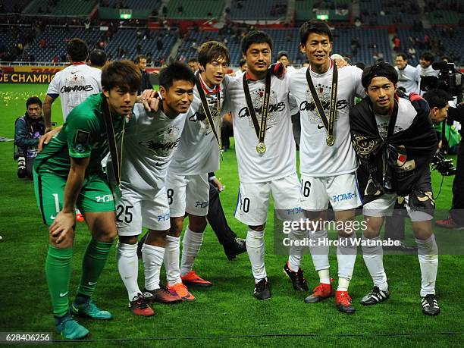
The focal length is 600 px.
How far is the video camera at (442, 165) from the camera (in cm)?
621.5
